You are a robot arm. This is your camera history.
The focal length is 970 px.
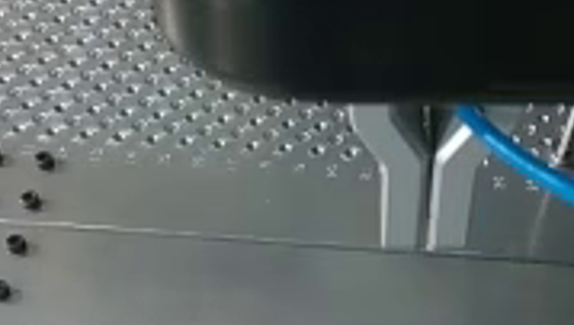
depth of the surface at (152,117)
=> 60.6 cm
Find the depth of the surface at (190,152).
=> 58.6 cm
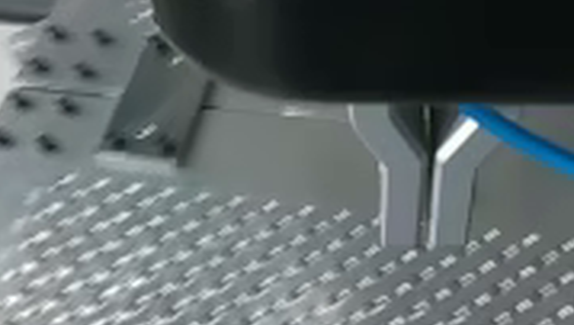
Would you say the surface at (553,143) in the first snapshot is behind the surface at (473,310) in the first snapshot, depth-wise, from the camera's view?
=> yep
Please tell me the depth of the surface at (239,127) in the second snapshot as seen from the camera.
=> 57.1 cm
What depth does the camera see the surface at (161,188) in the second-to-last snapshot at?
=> 56.8 cm
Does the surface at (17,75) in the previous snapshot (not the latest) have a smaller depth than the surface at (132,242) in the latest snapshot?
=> nope
